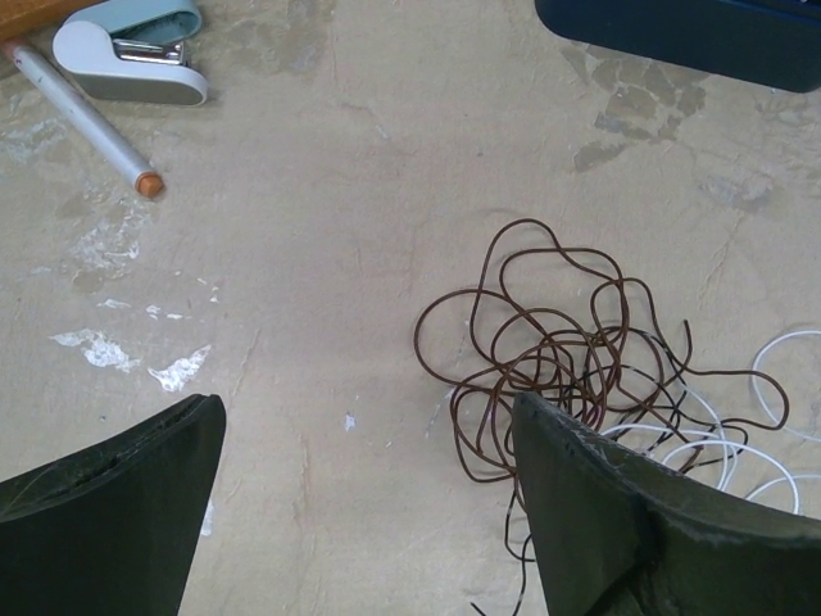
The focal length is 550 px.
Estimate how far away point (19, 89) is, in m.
0.271
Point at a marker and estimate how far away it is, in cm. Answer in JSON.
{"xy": [25, 57], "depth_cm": 26.2}
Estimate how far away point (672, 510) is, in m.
0.073
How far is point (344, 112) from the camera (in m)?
0.289
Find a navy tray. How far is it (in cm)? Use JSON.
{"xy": [780, 44], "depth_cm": 28.2}
